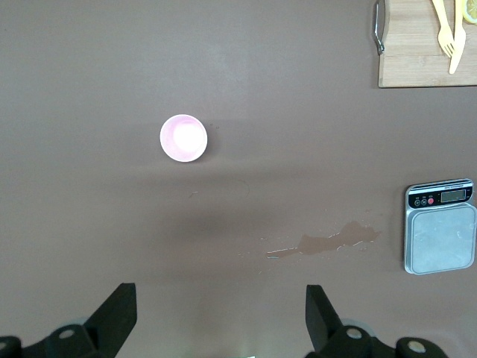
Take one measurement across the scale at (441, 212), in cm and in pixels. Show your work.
Real size ≈ 19.7 cm
Edge pixels: (440, 182), (440, 271)
Size in pixels = 271 − 182 = 89 px
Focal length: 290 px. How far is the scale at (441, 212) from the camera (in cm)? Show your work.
Depth = focal length × real size / size in pixels = 290 × 19.7 / 89 = 64.2 cm
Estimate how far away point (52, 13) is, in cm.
48.2
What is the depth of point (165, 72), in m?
0.518
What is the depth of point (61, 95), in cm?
51.2
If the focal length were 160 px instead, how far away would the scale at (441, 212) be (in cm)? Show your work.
Depth = focal length × real size / size in pixels = 160 × 19.7 / 89 = 35.4 cm
